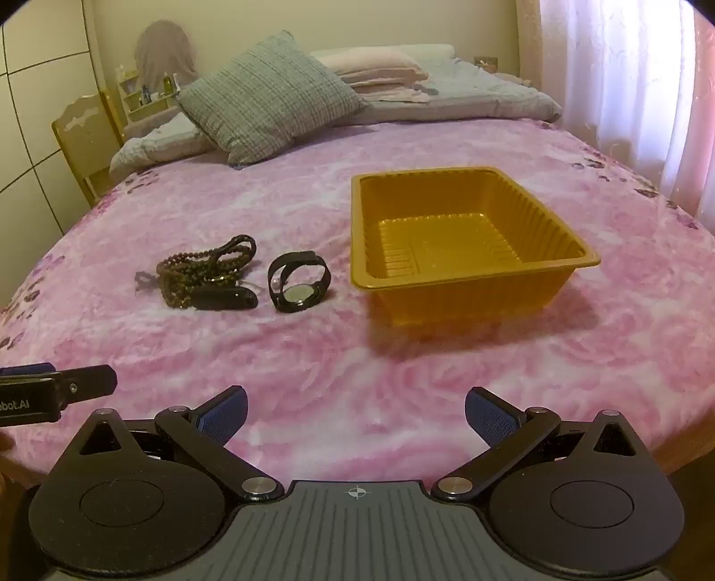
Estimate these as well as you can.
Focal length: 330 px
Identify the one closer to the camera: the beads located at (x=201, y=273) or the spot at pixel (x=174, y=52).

beads located at (x=201, y=273)

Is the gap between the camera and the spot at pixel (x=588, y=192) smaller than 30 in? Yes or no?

yes

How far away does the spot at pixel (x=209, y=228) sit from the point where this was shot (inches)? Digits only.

19.8

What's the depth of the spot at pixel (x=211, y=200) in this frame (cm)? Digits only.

59.3

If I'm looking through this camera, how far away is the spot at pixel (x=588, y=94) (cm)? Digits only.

109.9

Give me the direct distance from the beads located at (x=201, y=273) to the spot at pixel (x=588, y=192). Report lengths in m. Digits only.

0.629

